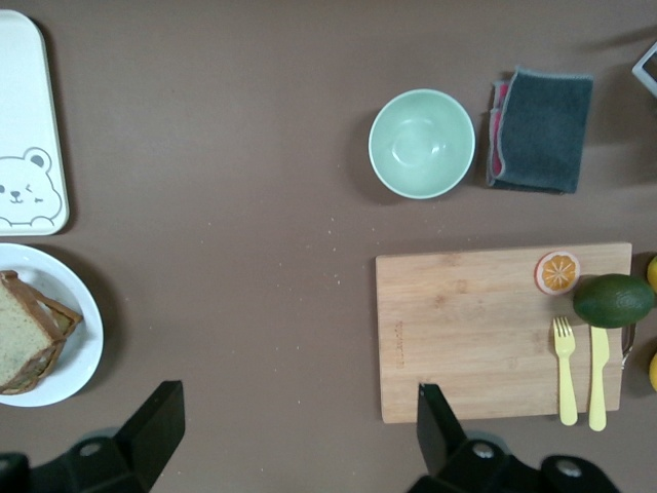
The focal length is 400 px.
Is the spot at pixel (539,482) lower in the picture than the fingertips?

Yes.

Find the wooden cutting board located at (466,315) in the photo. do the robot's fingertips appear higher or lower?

In the photo, the robot's fingertips appear lower than the wooden cutting board located at (466,315).

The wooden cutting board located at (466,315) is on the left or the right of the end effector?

Right!

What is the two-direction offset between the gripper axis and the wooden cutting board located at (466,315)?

The gripper should go 19.4 centimeters to the right and 7.1 centimeters down.

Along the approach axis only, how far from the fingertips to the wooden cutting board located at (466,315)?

About 35.4 centimeters, forward only.

